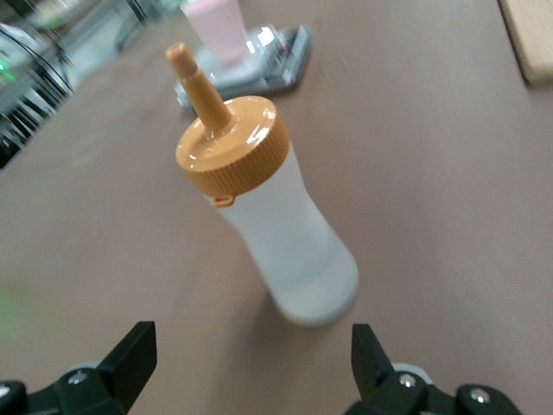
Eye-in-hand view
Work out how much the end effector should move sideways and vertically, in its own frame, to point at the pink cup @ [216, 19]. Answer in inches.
left by 2.7 inches; up by 10.9 inches

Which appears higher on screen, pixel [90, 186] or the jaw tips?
pixel [90, 186]

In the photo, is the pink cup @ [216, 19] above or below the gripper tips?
above

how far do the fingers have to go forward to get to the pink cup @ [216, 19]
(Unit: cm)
31.3 centimeters

